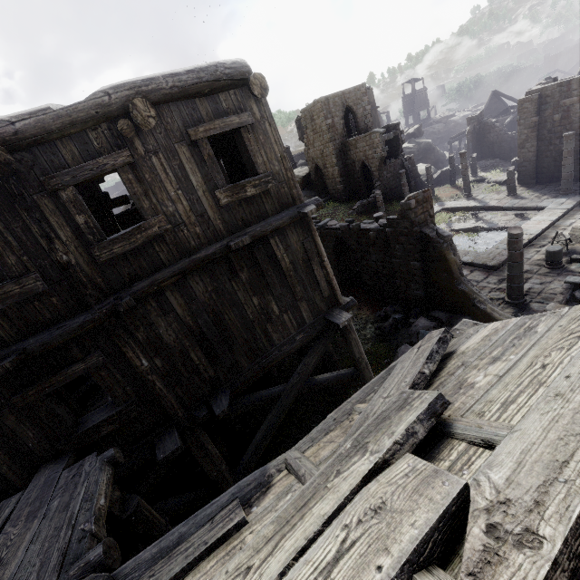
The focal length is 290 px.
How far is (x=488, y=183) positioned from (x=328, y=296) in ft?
95.0

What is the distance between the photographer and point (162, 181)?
5.17 m

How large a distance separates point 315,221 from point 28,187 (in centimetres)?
1486

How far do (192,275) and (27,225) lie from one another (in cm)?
253

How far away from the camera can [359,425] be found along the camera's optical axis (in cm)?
263

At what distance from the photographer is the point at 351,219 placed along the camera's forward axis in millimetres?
15086

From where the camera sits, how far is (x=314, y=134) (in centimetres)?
3225

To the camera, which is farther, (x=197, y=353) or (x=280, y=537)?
(x=197, y=353)

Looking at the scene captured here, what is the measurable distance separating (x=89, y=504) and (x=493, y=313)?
12187mm

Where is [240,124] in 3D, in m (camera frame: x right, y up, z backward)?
(-0.94, 3.16, -5.55)

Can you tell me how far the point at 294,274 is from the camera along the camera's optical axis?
22.3 feet

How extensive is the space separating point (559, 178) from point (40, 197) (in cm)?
3151

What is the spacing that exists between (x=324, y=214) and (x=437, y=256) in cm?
2017

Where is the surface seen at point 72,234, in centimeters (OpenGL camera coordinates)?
(-352, 90, -468)

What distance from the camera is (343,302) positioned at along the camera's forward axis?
7.80 m

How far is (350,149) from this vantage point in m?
30.2

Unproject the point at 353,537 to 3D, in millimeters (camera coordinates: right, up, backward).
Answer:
(317, -1229, -1438)

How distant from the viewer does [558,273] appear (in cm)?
1333

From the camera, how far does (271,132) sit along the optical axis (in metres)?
5.97

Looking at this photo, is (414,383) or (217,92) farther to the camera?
(217,92)

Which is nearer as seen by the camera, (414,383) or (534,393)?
(534,393)

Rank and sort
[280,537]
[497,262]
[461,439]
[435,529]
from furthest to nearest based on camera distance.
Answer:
[497,262], [461,439], [280,537], [435,529]

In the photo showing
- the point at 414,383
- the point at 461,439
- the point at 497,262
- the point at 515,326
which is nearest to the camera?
the point at 461,439
